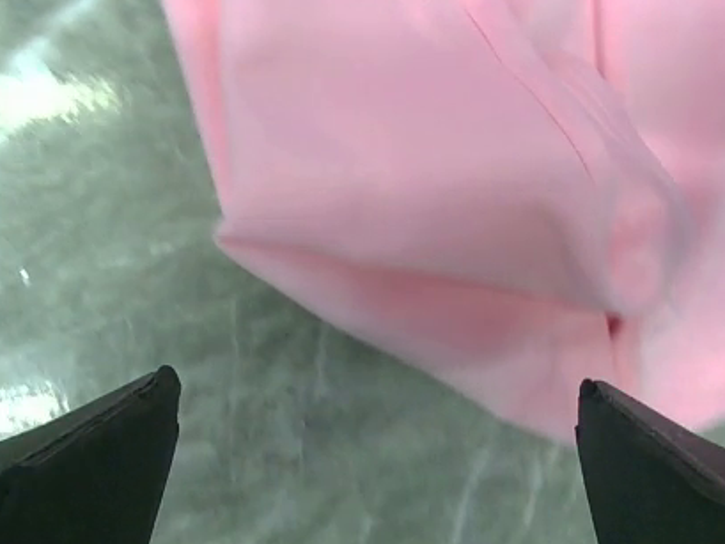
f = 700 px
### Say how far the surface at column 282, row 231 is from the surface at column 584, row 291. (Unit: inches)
It's about 3.4 in.

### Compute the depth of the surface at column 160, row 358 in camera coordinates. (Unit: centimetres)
The depth is 22.2 cm.

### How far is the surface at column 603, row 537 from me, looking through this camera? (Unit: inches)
Around 4.9 in.

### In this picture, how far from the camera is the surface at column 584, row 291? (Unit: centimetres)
Maybe 19.4 cm.

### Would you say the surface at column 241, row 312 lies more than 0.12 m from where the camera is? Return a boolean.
True

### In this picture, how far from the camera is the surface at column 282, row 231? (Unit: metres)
0.191 m from the camera.

